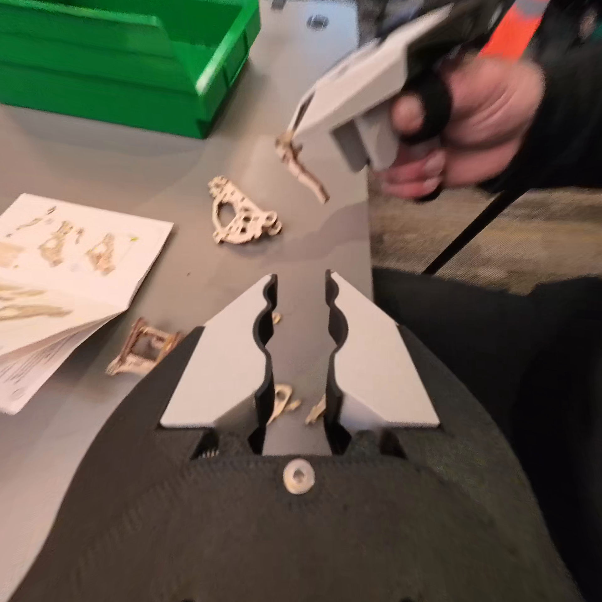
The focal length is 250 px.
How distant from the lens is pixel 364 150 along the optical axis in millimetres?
181

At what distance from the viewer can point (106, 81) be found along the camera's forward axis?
0.249 m

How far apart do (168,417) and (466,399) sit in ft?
0.255

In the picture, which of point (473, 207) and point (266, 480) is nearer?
point (266, 480)

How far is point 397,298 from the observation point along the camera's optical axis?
28.9 centimetres

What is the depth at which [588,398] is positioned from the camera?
17.6 cm

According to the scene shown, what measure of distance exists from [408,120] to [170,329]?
0.719ft

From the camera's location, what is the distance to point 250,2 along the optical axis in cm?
31.5

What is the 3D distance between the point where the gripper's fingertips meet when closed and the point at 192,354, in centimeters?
8.5

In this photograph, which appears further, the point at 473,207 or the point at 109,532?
the point at 473,207

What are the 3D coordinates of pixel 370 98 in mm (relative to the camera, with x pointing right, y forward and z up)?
(35, 127, 102)

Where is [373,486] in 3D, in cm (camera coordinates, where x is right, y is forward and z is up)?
(1.4, 4.8, -3.5)

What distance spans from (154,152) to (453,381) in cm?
35.4

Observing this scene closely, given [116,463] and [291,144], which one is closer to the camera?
[116,463]

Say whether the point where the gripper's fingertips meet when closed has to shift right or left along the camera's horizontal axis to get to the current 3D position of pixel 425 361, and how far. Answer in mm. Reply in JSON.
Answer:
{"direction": "right", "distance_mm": 39}

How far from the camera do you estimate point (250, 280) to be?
227 millimetres

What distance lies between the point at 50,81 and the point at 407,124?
1.198 ft

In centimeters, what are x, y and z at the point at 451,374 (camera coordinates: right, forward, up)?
(4.4, 7.5, -2.2)

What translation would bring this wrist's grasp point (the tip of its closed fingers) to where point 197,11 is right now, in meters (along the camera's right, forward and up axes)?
(-0.137, 0.180, 0.365)

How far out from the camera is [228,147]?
0.956ft

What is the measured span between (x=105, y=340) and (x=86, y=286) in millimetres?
52

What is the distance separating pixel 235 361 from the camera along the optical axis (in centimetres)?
7.9

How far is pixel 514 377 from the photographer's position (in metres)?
0.233

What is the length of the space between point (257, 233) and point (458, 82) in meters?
0.167

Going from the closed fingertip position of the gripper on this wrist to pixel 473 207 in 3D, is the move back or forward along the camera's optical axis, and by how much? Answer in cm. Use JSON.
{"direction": "forward", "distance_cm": 101.5}

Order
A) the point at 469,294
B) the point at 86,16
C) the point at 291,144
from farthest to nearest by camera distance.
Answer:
the point at 469,294 > the point at 86,16 > the point at 291,144

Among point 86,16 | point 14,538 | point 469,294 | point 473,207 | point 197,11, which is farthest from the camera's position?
point 473,207
